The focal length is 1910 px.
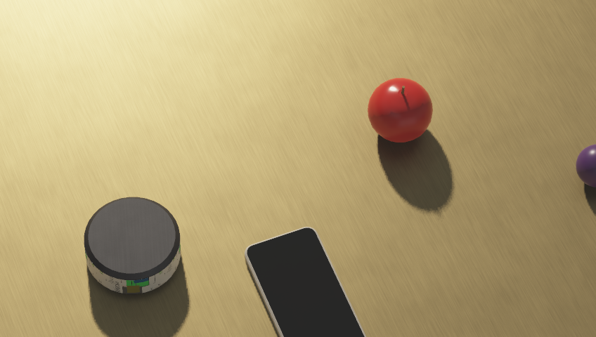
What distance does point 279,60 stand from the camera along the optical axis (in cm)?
183.4

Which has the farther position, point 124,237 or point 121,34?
point 121,34

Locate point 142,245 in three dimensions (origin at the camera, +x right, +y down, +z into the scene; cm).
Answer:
(-13.7, 6.8, 167.9)

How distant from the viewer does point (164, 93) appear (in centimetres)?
180.9

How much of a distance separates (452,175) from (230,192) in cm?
20.8

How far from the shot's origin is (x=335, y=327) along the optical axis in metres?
1.67

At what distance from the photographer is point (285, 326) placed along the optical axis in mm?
1672

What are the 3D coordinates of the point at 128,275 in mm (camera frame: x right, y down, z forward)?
(-148, 94, 1664)

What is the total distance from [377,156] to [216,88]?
6.64 inches

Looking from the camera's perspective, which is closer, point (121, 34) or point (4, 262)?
point (4, 262)

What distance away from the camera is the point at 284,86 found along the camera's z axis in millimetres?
1818

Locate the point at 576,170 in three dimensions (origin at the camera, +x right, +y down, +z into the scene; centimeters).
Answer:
(25.7, 0.2, 176.0)

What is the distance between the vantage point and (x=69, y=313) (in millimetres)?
1680

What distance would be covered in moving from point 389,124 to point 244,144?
5.46 inches

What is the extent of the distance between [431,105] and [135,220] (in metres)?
0.30

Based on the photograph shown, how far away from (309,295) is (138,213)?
0.554 ft

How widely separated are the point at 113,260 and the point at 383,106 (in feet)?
0.94

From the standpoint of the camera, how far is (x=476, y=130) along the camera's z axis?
1.80 m

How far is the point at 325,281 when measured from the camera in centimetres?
169.7

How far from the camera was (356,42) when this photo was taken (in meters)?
1.85
